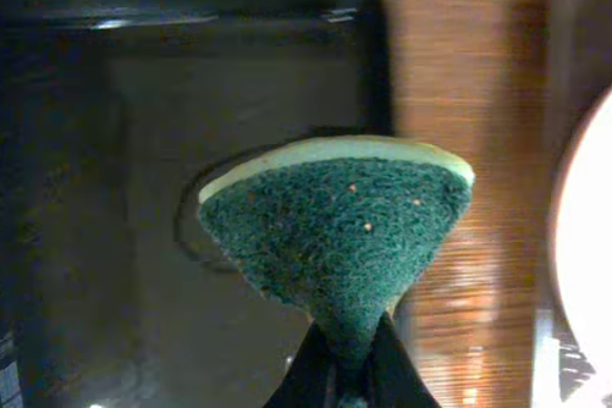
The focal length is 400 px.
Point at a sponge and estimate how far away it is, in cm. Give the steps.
Position in the image: (332, 214)
Opposite edges: (248, 162), (419, 275)
Span in the image = sqrt((419 - 248)**2 + (275 - 162)**2) = 205 px
Real span ~ 4.3 cm
Depth = focal length * real span / span in the image = 400 * 4.3 / 205 = 8.4 cm
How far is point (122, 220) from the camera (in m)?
0.18
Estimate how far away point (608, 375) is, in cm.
20.1
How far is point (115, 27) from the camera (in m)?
0.17
